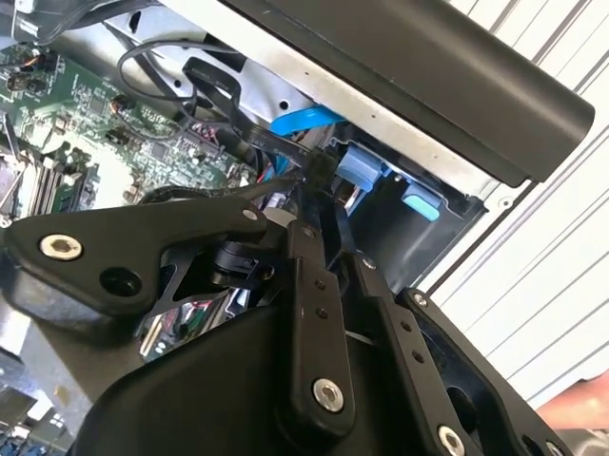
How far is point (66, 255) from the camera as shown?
0.068m

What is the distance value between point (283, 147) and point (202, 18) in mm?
53

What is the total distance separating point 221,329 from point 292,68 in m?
0.096

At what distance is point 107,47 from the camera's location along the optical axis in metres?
0.296

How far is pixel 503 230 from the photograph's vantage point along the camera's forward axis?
31.9 centimetres

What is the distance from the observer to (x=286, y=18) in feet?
0.417

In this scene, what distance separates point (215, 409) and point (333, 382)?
0.021 metres

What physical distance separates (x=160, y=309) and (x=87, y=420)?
0.041 m

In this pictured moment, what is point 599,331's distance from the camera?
350mm

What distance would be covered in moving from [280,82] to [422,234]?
11.1 centimetres

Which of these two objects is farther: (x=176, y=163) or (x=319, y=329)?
(x=176, y=163)

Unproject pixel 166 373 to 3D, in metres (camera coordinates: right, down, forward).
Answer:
(-0.023, 0.025, 0.063)

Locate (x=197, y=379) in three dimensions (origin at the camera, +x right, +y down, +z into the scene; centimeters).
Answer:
(-1.8, 2.7, 6.5)

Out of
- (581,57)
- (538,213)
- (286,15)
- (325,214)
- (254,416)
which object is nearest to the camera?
(254,416)

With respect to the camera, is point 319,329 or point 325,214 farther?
point 325,214

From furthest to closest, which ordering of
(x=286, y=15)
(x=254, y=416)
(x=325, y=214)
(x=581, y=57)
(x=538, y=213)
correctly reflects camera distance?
(x=538, y=213), (x=581, y=57), (x=325, y=214), (x=286, y=15), (x=254, y=416)

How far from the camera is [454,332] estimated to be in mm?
109

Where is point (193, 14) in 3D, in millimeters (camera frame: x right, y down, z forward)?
(-38, -74, 131)

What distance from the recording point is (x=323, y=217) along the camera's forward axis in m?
0.155

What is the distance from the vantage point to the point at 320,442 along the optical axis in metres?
0.061

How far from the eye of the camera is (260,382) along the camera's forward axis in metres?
0.070

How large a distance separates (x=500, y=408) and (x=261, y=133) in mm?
105

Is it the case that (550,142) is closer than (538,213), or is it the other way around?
(550,142)
